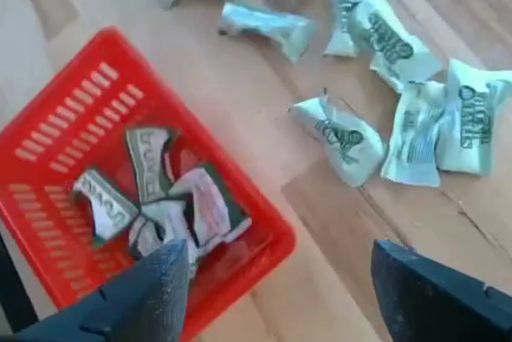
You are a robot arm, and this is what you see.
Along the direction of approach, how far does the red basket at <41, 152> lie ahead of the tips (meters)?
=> 0.126 m.
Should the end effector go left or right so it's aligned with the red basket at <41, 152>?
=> Left.
